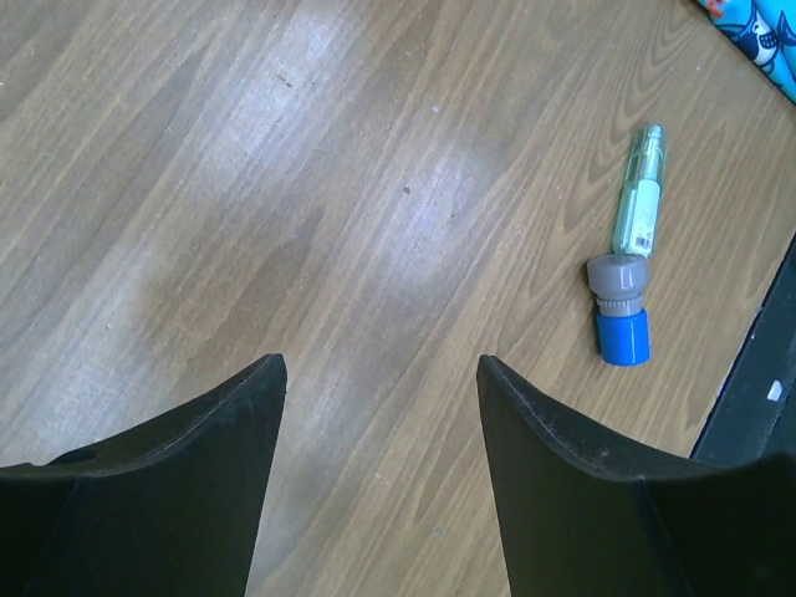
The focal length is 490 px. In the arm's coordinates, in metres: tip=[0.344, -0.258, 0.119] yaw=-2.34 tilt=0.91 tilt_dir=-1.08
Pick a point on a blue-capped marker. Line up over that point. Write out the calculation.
Blue-capped marker: pixel (620, 317)
Where the gripper would land: (316, 337)
Offset right in the image: about 0.175 m
Offset up in the image: about 0.006 m
Image right, in the arm's axes = (cos(yaw), sin(yaw)) = (cos(-2.34), sin(-2.34)) = (-0.696, -0.718)
Image up, in the arm's axes = (-sin(yaw), cos(yaw)) = (0.718, -0.696)
Move = offset right * image right + offset up * image up = 0.175 * (-0.696, -0.718) + 0.006 * (0.718, -0.696) = (-0.117, -0.130) m
New position = tip + move = (0.344, -0.258) + (-0.117, -0.130) = (0.227, -0.388) m
Length of the move = sqrt((-0.117)^2 + (-0.130)^2) = 0.175 m
Lined up already (within 0.02 m)? 0.175 >= 0.02, so no
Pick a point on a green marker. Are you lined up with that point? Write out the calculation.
Green marker: pixel (638, 193)
Where the gripper would land: (316, 337)
Offset right in the image: about 0.196 m
Offset up in the image: about 0.082 m
Image right, in the arm's axes = (cos(yaw), sin(yaw)) = (cos(-2.34), sin(-2.34)) = (-0.696, -0.718)
Image up, in the arm's axes = (-sin(yaw), cos(yaw)) = (0.718, -0.696)
Move = offset right * image right + offset up * image up = 0.196 * (-0.696, -0.718) + 0.082 * (0.718, -0.696) = (-0.078, -0.198) m
New position = tip + move = (0.344, -0.258) + (-0.078, -0.198) = (0.266, -0.456) m
Length of the move = sqrt((-0.078)^2 + (-0.198)^2) = 0.213 m
Lined up (within 0.02 m)? 0.213 >= 0.02, so no
